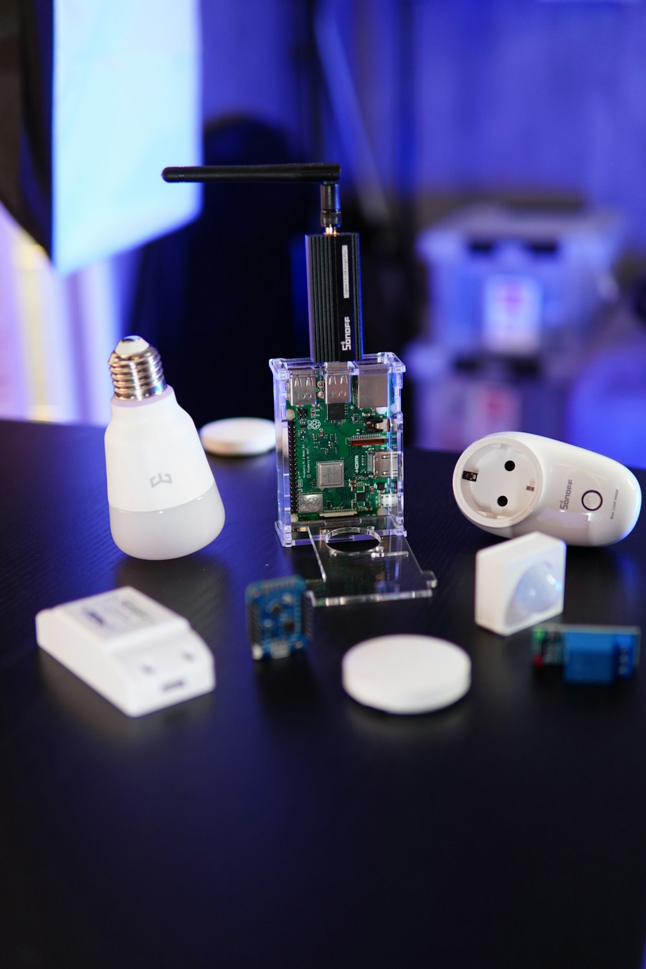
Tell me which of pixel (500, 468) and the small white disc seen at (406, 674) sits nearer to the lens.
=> The small white disc seen at (406, 674) is closer.
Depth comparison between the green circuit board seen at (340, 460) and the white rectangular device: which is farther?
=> the green circuit board
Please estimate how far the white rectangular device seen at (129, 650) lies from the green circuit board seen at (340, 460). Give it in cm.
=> They're about 18.1 cm apart.
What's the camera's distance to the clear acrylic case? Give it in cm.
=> 79.7 cm.
